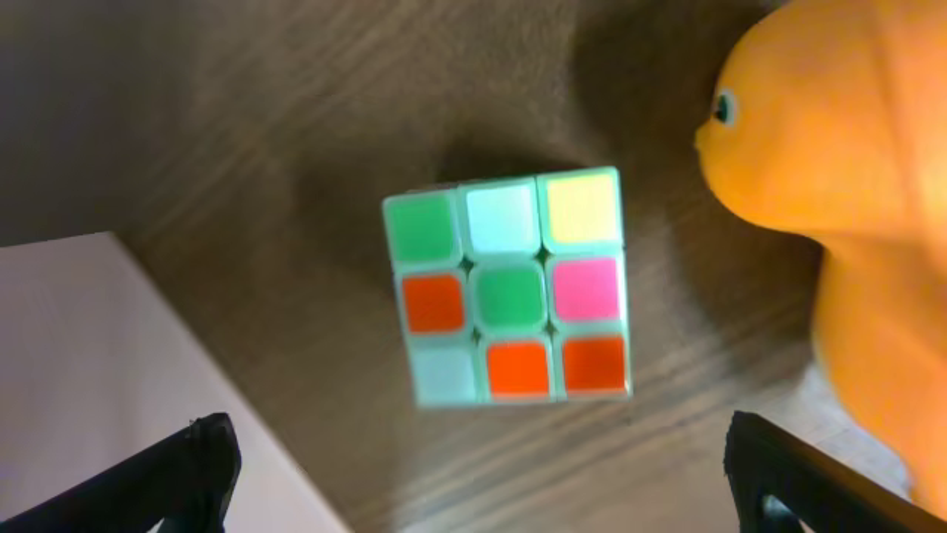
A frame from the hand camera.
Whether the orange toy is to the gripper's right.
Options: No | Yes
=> Yes
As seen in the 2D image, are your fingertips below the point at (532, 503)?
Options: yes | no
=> no
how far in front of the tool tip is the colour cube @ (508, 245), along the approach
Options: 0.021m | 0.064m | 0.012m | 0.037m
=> 0.037m
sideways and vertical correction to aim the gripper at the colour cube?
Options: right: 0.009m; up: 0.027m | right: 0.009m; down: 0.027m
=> right: 0.009m; up: 0.027m
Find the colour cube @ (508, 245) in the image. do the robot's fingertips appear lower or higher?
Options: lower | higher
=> lower
